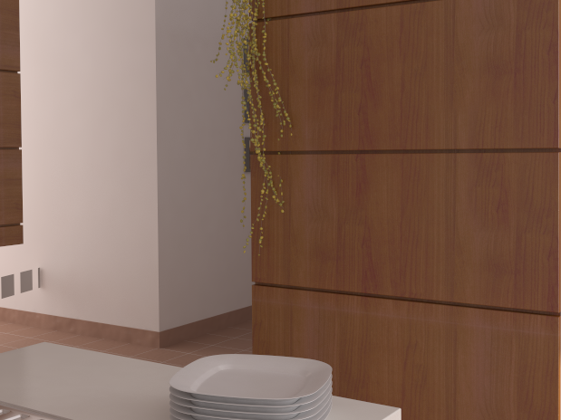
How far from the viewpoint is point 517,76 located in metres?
2.01

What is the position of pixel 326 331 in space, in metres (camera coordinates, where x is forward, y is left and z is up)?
(2.35, -0.13, -0.35)

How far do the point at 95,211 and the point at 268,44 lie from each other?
3.08 metres

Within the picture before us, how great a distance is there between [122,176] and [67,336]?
1147 mm

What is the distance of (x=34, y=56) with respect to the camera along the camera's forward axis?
5.41 meters

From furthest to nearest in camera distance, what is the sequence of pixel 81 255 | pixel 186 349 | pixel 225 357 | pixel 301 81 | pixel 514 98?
pixel 81 255, pixel 186 349, pixel 301 81, pixel 514 98, pixel 225 357

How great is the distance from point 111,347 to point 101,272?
507mm

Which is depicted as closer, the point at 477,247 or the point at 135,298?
the point at 477,247

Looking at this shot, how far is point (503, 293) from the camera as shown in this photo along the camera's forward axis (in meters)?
2.07

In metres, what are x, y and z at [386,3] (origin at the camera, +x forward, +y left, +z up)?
(2.18, -0.29, 0.56)

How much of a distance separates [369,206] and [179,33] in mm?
3123

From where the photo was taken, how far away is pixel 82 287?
5.30 metres

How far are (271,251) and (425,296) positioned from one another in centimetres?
50

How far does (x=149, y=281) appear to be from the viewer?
4.98 meters

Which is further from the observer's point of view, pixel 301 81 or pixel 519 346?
pixel 301 81

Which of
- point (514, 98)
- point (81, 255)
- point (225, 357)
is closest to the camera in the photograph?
point (225, 357)

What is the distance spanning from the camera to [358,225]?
227 cm

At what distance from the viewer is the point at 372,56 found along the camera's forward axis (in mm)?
2212

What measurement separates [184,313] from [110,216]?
78cm

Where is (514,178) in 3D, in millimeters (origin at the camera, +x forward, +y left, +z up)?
(2032, -581, 79)

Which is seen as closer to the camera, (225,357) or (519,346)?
(225,357)

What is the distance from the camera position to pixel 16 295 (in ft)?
18.6

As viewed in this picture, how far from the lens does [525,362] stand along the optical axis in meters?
2.05
